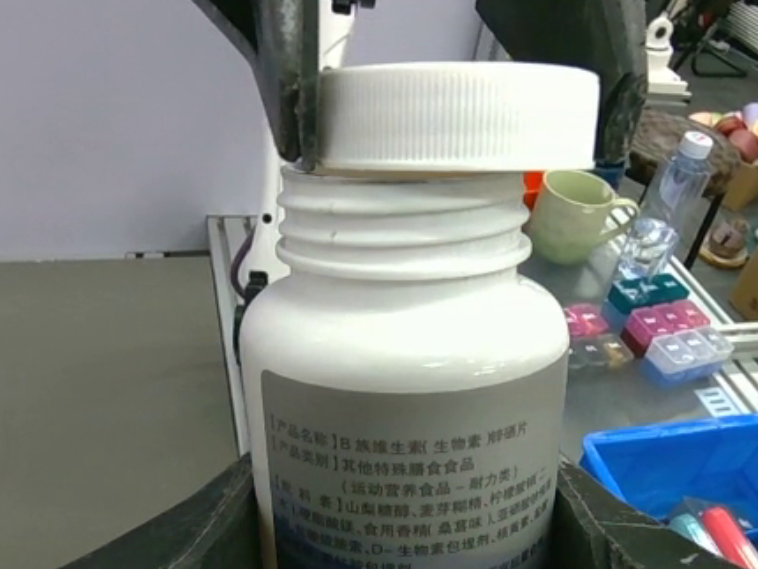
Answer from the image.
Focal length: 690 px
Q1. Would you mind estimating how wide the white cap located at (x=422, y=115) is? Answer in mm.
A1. 12 millimeters.

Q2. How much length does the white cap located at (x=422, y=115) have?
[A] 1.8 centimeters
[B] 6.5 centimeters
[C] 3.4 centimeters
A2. C

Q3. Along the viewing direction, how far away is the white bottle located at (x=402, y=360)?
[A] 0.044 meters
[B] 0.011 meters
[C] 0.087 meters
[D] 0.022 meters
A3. C

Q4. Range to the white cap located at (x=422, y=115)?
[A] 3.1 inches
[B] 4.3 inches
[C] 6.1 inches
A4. A

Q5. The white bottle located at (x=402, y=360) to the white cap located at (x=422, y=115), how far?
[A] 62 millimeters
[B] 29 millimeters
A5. B

